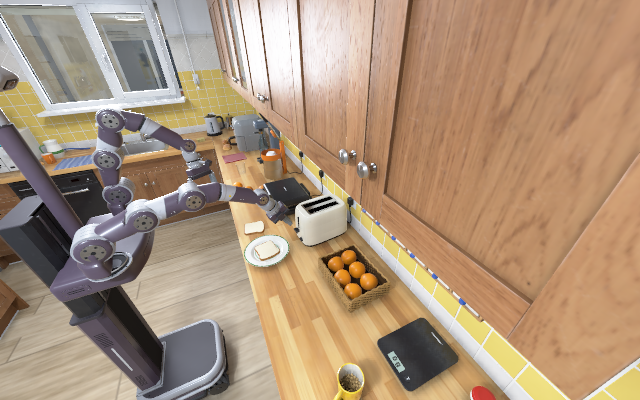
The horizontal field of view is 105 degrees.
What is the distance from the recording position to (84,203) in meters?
2.454

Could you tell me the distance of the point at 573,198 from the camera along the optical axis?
214mm

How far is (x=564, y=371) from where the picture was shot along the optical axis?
0.248 m

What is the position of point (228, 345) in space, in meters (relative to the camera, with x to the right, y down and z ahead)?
(-0.657, 1.045, 1.767)

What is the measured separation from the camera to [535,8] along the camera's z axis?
206mm

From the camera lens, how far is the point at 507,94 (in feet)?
0.788

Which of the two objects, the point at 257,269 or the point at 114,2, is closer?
the point at 257,269

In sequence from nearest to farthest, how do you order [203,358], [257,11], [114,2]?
[257,11] → [203,358] → [114,2]

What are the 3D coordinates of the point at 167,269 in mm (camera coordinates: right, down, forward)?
(-1481, 675, 2389)

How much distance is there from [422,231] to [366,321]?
69.1 cm

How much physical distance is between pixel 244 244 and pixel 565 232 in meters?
1.284

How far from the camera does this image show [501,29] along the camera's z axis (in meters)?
0.232

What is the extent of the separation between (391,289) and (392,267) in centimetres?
11.3

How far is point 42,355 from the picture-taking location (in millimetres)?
1746

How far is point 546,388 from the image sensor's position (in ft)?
2.033

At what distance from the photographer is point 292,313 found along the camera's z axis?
0.977 m

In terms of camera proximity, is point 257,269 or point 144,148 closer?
point 257,269

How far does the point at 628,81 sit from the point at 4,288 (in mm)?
3283

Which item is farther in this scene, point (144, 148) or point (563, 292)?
point (144, 148)

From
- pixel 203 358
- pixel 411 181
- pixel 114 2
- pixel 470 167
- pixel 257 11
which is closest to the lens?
pixel 470 167

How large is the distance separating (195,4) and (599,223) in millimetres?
3430

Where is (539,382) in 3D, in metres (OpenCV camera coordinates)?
(0.564, 0.469, 0.632)

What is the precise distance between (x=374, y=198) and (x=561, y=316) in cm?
30.6
